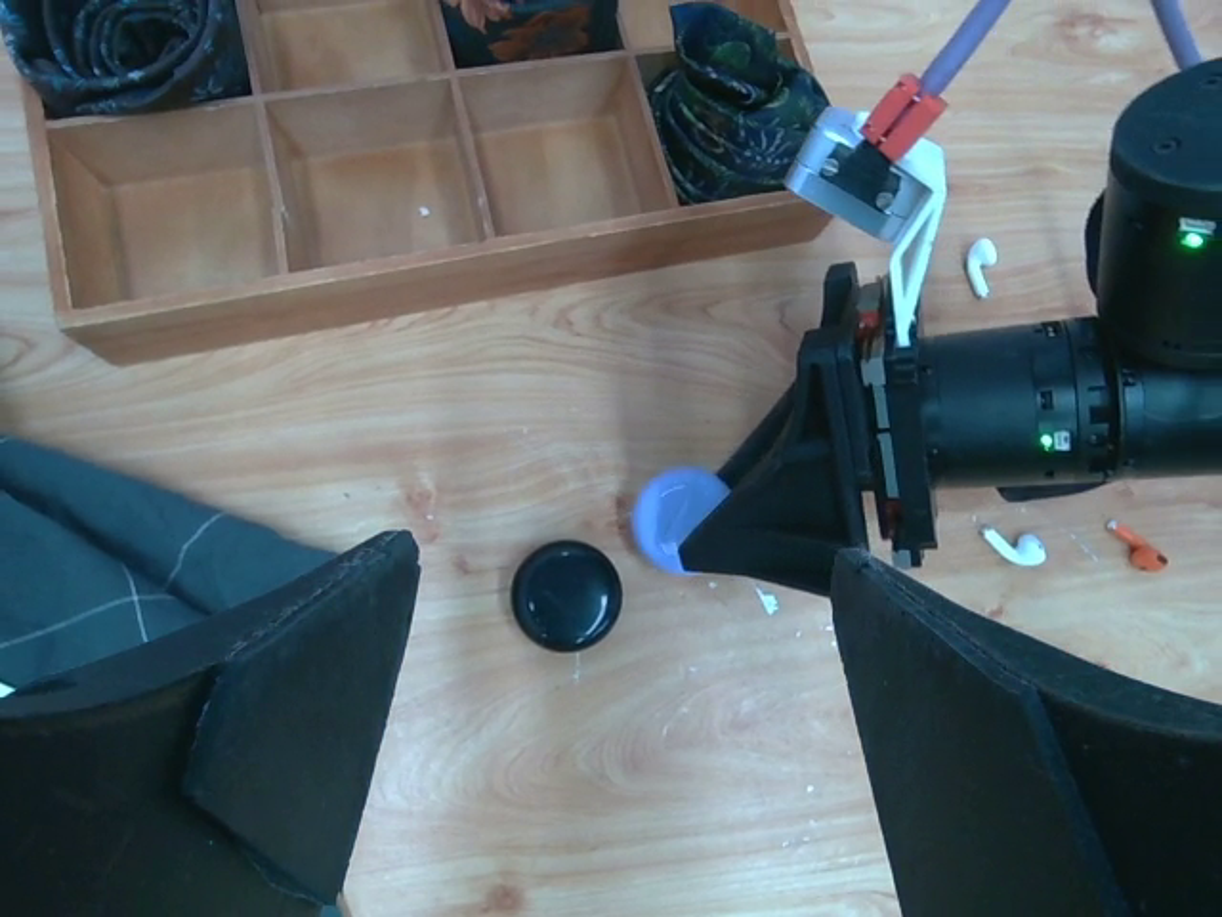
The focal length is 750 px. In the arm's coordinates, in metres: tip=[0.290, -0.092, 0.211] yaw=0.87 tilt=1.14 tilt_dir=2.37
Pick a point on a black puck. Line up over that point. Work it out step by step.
Black puck: at (566, 597)
Spot straight below the gripper: (561, 612)
Offset right in the picture ≈ 0.001 m
Offset up in the picture ≈ 0.007 m
Picture right, in the arm's axes = (cos(yaw), sin(yaw)) = (cos(0.87), sin(0.87)) = (0.645, 0.764)
Picture up, in the arm's axes = (-sin(yaw), cos(yaw)) = (-0.764, 0.645)
Move = offset right * picture right + offset up * picture up = 0.001 * (0.645, 0.764) + 0.007 * (-0.764, 0.645) = (-0.005, 0.005) m
Target = tip + move = (0.290, -0.092) + (-0.005, 0.005) = (0.285, -0.087) m
Length of the move = sqrt((-0.005)^2 + 0.005^2) = 0.007 m
Lined up already (within 0.02 m)? 0.007 < 0.02, so yes
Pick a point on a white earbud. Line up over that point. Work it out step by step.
White earbud: at (1028, 553)
Spot straight below the gripper: (561, 612)
Offset right in the picture ≈ 0.235 m
Offset up in the picture ≈ 0.038 m
Picture right, in the arm's axes = (cos(yaw), sin(yaw)) = (cos(0.87), sin(0.87)) = (0.645, 0.764)
Picture up, in the arm's axes = (-sin(yaw), cos(yaw)) = (-0.764, 0.645)
Move = offset right * picture right + offset up * picture up = 0.235 * (0.645, 0.764) + 0.038 * (-0.764, 0.645) = (0.123, 0.204) m
Target = tip + move = (0.290, -0.092) + (0.123, 0.204) = (0.413, 0.112) m
Length of the move = sqrt(0.123^2 + 0.204^2) = 0.238 m
Lined up already (within 0.02 m)? 0.238 >= 0.02, so no
